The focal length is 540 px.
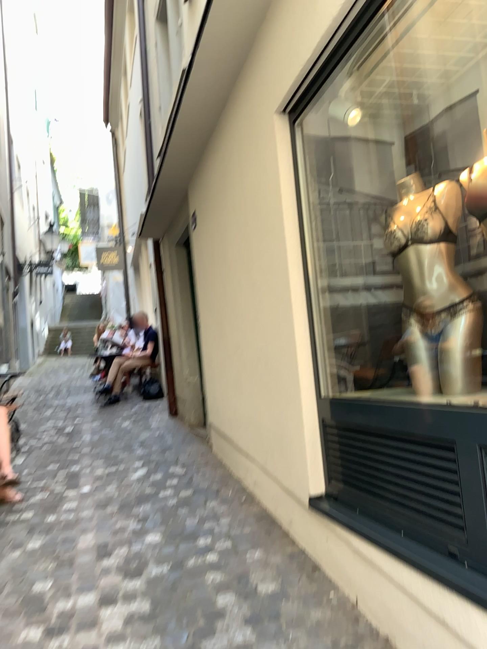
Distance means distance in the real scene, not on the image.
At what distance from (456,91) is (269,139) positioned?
92cm

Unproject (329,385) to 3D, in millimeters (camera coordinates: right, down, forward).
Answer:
(413, 304, 2633)

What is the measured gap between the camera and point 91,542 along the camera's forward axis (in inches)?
121

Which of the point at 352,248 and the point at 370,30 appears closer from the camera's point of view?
the point at 370,30

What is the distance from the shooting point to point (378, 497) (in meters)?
2.09

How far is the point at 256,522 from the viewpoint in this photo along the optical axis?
3.16 m

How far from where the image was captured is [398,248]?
2.28 metres

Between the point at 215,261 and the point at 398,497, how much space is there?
253cm

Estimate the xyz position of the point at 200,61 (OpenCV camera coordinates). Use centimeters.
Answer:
(-25, -147, 304)

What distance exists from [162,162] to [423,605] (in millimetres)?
3711

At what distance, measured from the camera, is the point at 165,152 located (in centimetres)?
430

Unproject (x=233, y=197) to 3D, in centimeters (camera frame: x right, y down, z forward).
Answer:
(-7, -81, 351)

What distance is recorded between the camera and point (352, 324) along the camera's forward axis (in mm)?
2760

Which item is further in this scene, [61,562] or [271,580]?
[61,562]

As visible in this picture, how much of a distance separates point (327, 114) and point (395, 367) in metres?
1.32

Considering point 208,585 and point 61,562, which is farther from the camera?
point 61,562

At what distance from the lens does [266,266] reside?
2.94 metres

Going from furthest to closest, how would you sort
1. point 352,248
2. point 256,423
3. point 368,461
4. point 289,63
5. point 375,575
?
1. point 256,423
2. point 352,248
3. point 289,63
4. point 368,461
5. point 375,575

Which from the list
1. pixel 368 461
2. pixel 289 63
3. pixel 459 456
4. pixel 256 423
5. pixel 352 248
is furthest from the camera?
pixel 256 423

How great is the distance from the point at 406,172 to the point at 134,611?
2.48 metres

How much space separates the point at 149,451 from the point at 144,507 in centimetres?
139

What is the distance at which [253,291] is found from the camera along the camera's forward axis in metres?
3.21

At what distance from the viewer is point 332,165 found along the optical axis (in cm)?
282
